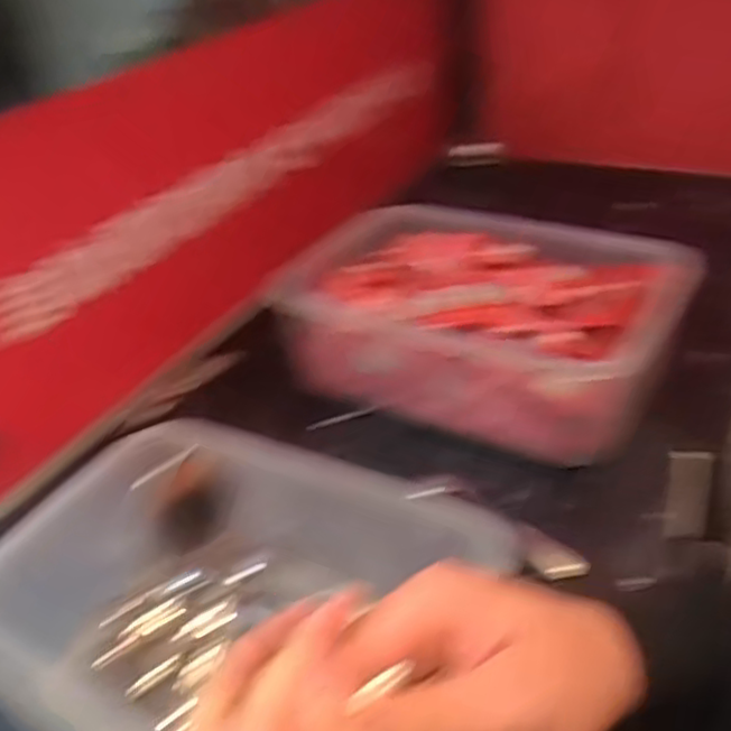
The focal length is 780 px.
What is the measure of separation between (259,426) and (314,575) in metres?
0.280

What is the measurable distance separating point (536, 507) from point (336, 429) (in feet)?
0.664

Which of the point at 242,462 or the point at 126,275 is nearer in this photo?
the point at 242,462

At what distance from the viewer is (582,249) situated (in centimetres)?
80.3

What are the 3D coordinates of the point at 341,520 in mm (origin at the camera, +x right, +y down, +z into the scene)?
(-18, 113, 569)

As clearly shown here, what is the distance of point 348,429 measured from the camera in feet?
2.415

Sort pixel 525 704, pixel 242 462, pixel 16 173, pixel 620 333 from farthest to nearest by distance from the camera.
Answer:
pixel 16 173 → pixel 620 333 → pixel 242 462 → pixel 525 704

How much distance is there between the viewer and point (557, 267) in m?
0.792

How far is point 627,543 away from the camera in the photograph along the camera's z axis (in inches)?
24.02

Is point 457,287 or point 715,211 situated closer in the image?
point 457,287

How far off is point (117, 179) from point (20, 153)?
19.4 cm

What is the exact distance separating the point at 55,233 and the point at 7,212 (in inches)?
4.22

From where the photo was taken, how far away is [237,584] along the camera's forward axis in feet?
1.950

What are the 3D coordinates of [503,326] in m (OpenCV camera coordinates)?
(0.129, -0.036, 0.724)

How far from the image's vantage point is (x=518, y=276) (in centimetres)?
78.0

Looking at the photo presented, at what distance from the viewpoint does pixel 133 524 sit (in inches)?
22.85

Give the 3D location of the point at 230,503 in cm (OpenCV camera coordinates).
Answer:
(-10.0, 10.3, 58.0)

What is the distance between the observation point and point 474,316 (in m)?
0.733

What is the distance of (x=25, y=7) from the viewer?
5.121 ft

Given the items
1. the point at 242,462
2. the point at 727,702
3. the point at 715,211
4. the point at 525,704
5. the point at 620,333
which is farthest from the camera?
the point at 715,211

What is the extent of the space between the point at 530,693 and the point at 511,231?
2.096 ft

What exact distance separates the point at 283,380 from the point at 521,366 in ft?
0.973

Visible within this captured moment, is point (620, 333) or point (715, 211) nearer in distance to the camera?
point (620, 333)
